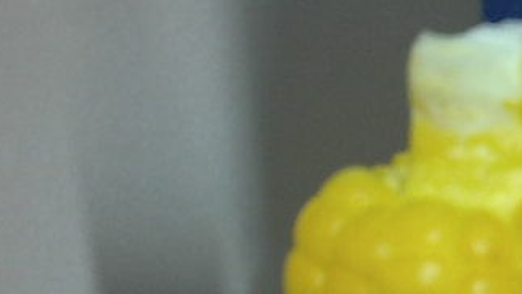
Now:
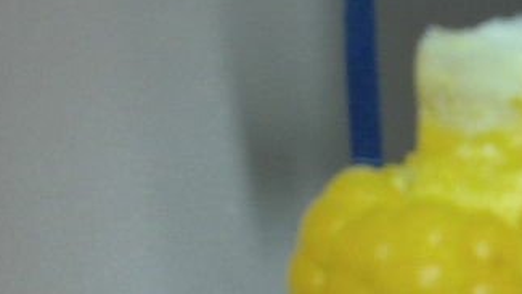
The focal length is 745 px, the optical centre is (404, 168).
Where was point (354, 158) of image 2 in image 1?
hidden
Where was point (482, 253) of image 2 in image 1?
moved
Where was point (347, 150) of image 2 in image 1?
hidden
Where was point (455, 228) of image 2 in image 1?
moved
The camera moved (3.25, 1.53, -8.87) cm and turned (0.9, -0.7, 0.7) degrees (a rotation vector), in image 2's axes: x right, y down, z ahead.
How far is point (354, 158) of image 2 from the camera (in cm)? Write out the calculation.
In image 1: hidden, so can't triangulate
Depth ≈ 23.1 cm
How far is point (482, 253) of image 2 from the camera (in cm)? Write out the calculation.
In image 1: it moved, so can't triangulate
Depth ≈ 9.5 cm
